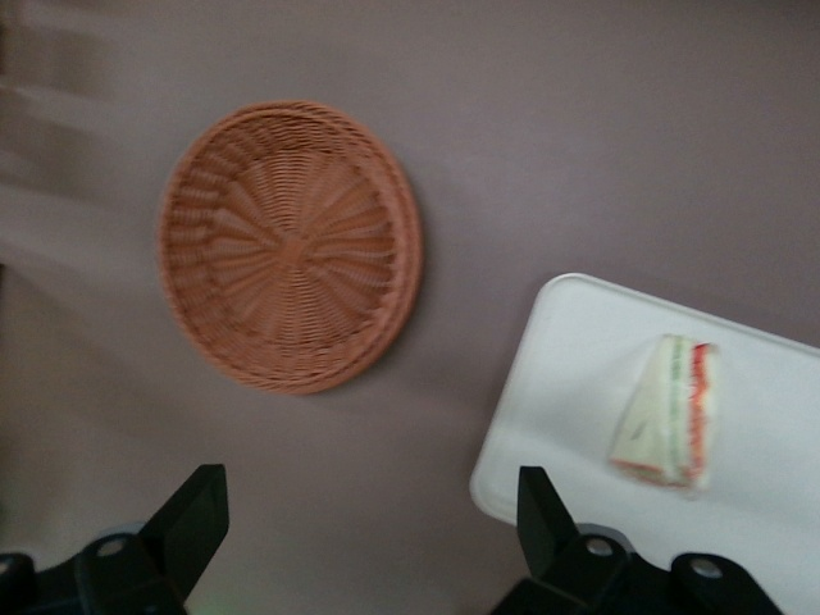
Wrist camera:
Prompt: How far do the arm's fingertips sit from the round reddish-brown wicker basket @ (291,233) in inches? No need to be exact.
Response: From the end effector fingertips to the round reddish-brown wicker basket it is 16 inches.

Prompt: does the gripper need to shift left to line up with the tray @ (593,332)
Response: no

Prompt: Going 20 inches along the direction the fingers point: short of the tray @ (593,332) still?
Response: no

